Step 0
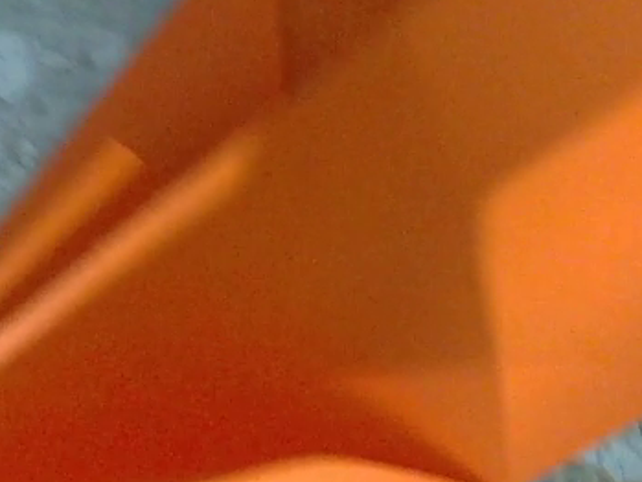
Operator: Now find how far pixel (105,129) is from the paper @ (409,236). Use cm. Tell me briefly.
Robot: distance from the paper @ (409,236) to pixel (105,129) is roughly 5.2 centimeters
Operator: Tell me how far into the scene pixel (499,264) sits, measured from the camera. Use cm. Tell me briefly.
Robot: Along the camera's viewing axis, pixel (499,264) is 12.3 centimeters out.
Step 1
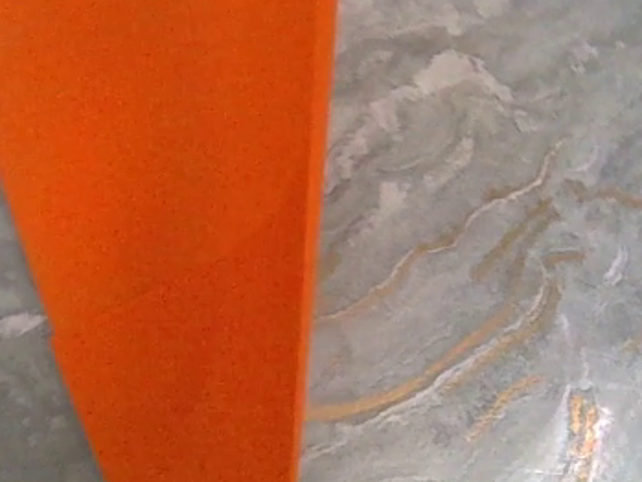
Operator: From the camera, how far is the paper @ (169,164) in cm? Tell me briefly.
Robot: The camera is separated from the paper @ (169,164) by 12.3 centimeters.
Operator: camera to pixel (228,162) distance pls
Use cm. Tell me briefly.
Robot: The distance between the lens and pixel (228,162) is 12.5 centimeters.
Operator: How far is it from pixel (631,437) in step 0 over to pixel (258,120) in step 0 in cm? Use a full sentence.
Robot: The 3D distance between pixel (631,437) in step 0 and pixel (258,120) in step 0 comes to 9.7 centimeters.
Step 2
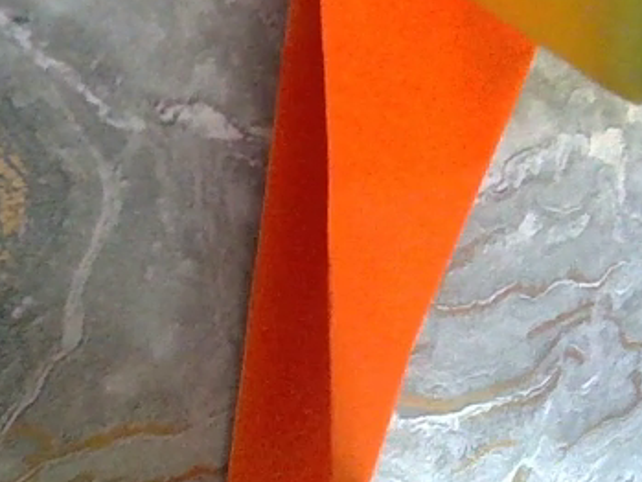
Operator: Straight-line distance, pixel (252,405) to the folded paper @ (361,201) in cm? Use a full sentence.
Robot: The direct distance between pixel (252,405) and the folded paper @ (361,201) works out to 3.0 centimeters.
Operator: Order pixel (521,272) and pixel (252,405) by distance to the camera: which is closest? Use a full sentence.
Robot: Between pixel (521,272) and pixel (252,405), the lens is nearest to pixel (252,405).
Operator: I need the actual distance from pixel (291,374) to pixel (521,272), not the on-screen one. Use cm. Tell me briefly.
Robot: Between pixel (291,374) and pixel (521,272), the distance is 5.7 centimeters.
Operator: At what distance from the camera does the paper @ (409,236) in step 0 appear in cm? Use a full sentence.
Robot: In camera coordinates, the paper @ (409,236) in step 0 has a depth of 12.0 centimeters.
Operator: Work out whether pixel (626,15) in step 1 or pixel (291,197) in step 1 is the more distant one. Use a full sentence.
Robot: Between pixel (626,15) in step 1 and pixel (291,197) in step 1, the one lying at greater depth is pixel (626,15) in step 1.
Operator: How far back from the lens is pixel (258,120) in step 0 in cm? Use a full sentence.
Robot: The camera is separated from pixel (258,120) in step 0 by 11.5 centimeters.
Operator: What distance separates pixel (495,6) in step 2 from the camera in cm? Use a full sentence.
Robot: Pixel (495,6) in step 2 appears at a camera distance of 8.4 centimeters.
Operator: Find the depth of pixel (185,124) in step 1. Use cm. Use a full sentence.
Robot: The camera sees pixel (185,124) in step 1 at a depth of 12.5 centimeters.
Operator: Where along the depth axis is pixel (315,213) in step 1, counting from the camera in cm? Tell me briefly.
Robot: The depth at pixel (315,213) in step 1 is 12.8 centimeters.
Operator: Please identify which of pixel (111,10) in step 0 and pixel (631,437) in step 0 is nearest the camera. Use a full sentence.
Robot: Of pixel (111,10) in step 0 and pixel (631,437) in step 0, the shallower in depth is pixel (111,10) in step 0.
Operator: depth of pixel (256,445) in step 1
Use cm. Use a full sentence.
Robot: The estimated depth of pixel (256,445) in step 1 from the camera is 11.5 centimeters.
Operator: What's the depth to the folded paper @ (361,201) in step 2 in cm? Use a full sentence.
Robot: Seen from the camera, the folded paper @ (361,201) in step 2 lies at a depth of 9.5 centimeters.
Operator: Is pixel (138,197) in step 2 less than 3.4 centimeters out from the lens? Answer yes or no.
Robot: No.
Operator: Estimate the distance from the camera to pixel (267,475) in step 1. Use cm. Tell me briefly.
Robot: The depth of pixel (267,475) in step 1 is 11.3 centimeters.
